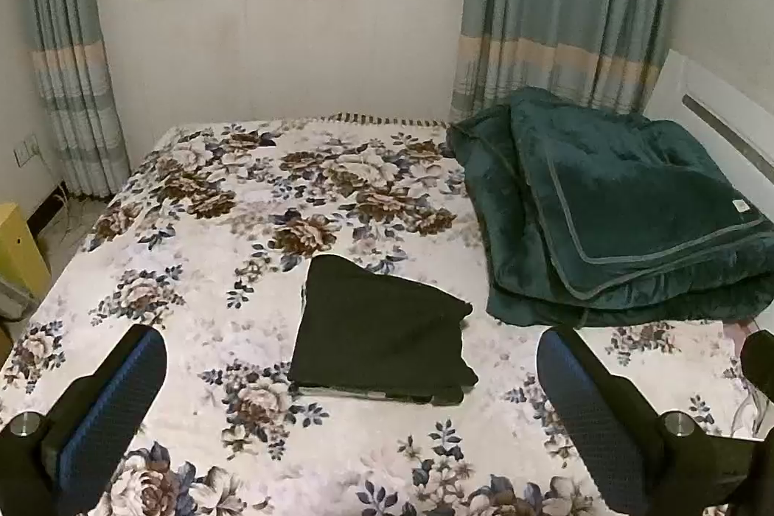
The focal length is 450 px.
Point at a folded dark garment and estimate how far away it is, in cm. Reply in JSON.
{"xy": [383, 332], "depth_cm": 75.9}
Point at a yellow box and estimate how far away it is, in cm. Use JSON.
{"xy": [2, 236], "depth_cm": 131.3}
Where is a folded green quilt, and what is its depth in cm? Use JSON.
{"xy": [626, 218], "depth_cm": 80.0}
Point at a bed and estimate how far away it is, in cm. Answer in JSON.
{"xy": [271, 468], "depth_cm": 63.0}
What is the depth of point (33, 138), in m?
1.81
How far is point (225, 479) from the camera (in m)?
0.60
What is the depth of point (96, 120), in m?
1.82
